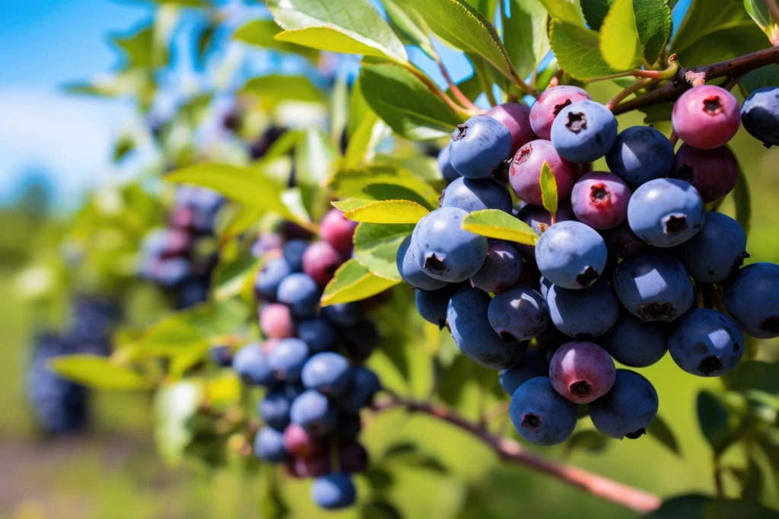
### Do you know how wide the cluster of blueberries at 310,361 is?
A. 16.2 inches B. 7.5 inches C. 3.5 inches D. 1.6 inches
D

### When you look at this photo, can you tell me which of the two, the green leaf at 406,102 or the ripe blue blueberry at 653,286, is positioned farther away from the camera that took it?
A. the green leaf B. the ripe blue blueberry
A

### Find the true width of the ripe blue blueberry at 653,286.
A. 1.2 inches B. 5.1 inches C. 2.5 inches D. 0.6 inches
D

